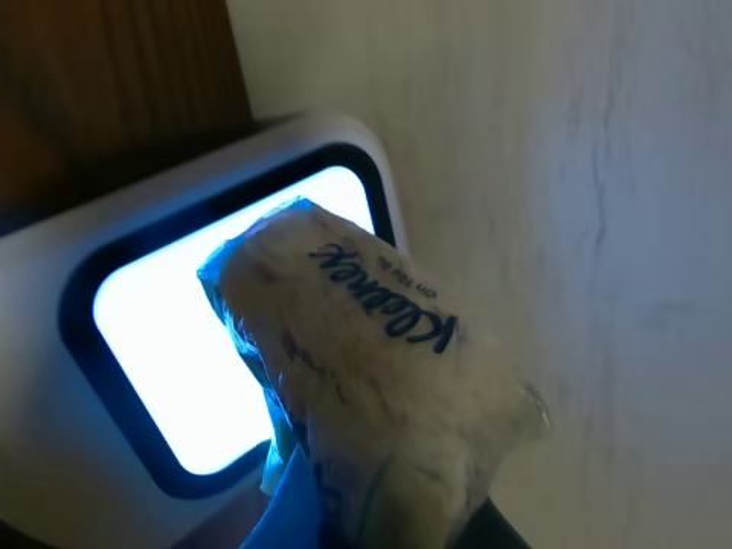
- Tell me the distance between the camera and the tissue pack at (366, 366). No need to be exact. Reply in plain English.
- Roughly 0.08 m from the viewpoint.
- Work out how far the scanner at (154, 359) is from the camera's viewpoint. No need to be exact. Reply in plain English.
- It's about 0.11 m away.
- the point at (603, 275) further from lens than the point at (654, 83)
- yes
